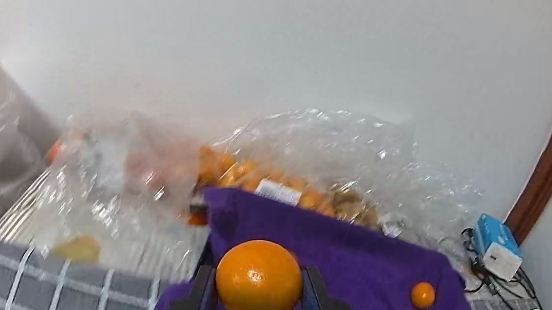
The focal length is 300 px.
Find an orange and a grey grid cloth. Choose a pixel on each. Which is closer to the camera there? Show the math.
Orange: pixel (258, 277), depth ~ 10.4 cm
Grey grid cloth: pixel (22, 290), depth ~ 19.1 cm
Comparison: 10.4 < 19.1
Closer to the camera: orange
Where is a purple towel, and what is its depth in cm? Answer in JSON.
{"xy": [370, 270], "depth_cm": 35.6}
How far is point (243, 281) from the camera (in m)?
0.104
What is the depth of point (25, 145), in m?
0.382
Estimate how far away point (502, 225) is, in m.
0.504
